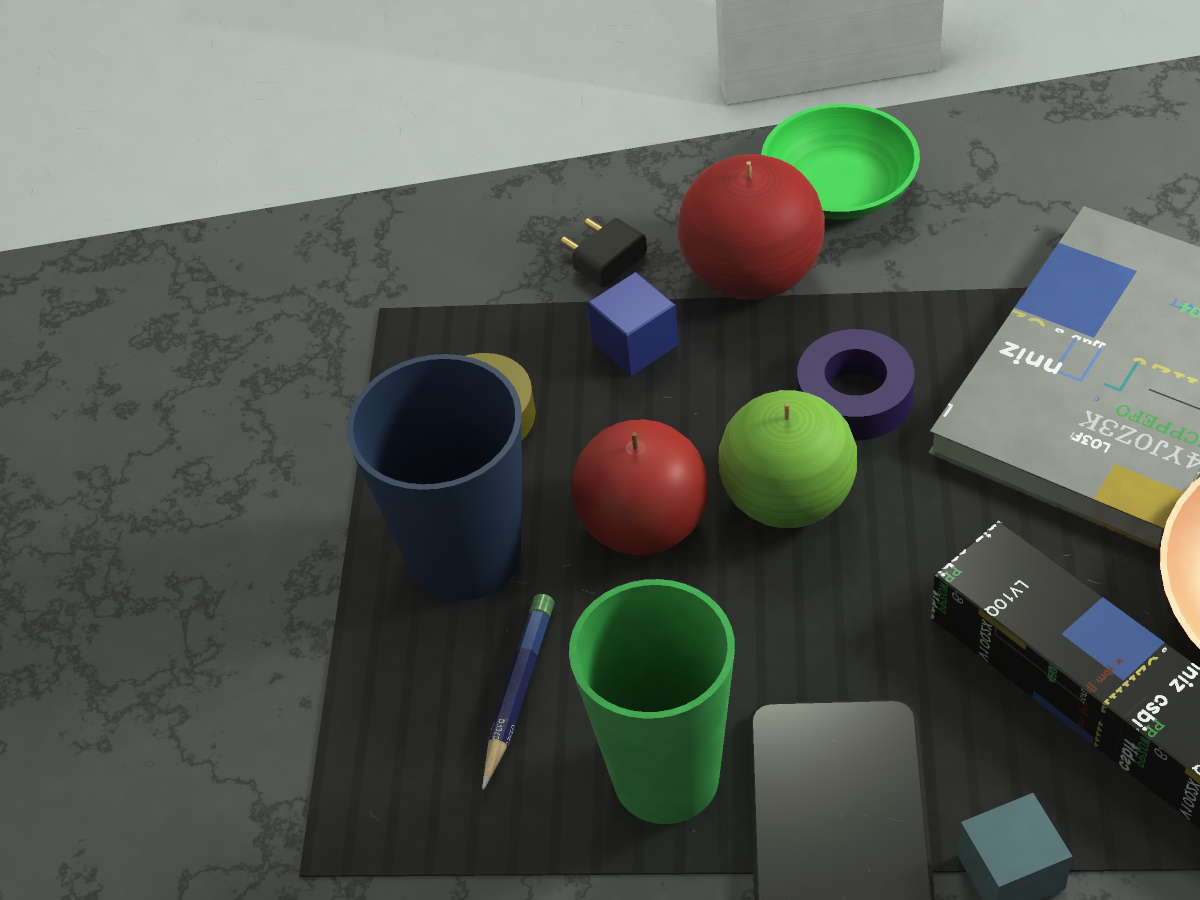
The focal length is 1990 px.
between the pencil @ [517, 682] and the bowl @ [848, 156] which is further from camera
The bowl
Distance, the bowl @ [848, 156] to the cup @ [656, 671], in centimetres?
Approximately 39.5 cm
closer one? the cup @ [656, 671] / the point at [739, 264]
The cup @ [656, 671]
i need the depth for the point at [518, 273]
Report lengths in centimetres.
Approximately 111.8 cm
Based on this photo, what's the distance between the pencil @ [517, 682] and the point at [518, 273], in centimetres?
Approximately 27.8 cm
